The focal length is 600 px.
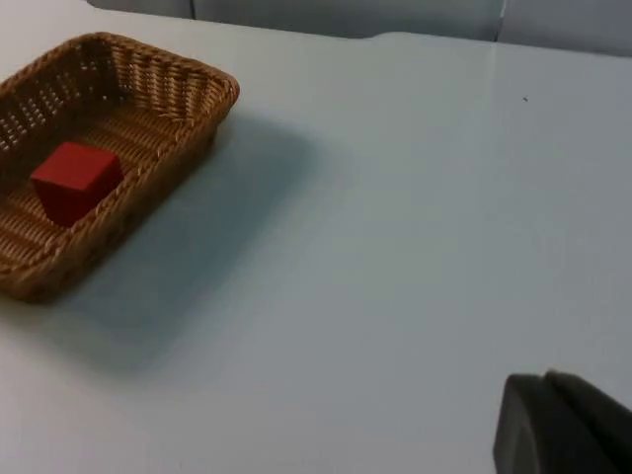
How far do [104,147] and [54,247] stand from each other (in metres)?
0.185

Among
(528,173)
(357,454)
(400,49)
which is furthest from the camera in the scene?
(400,49)

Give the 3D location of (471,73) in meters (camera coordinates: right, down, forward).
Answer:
(0.183, -0.211, 0.708)

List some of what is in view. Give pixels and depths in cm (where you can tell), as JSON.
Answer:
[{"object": "basket", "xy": [188, 124]}, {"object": "cube", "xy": [75, 180], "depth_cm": 49.3}]

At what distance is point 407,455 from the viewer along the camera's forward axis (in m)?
0.403

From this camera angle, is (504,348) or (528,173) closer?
(504,348)

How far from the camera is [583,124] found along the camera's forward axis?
0.646m

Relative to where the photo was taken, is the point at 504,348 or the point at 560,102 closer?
the point at 504,348

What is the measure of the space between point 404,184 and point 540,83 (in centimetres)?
24.5

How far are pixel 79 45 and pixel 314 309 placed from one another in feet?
1.233

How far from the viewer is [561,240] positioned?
535 millimetres

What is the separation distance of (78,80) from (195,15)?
0.273m

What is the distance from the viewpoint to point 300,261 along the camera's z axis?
0.513 m

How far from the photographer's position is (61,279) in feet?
1.541

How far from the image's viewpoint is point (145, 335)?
0.461m

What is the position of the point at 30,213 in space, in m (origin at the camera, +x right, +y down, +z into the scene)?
(-0.251, -0.036, 0.536)

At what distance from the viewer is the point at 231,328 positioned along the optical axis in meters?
0.467

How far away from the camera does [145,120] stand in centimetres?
62.5
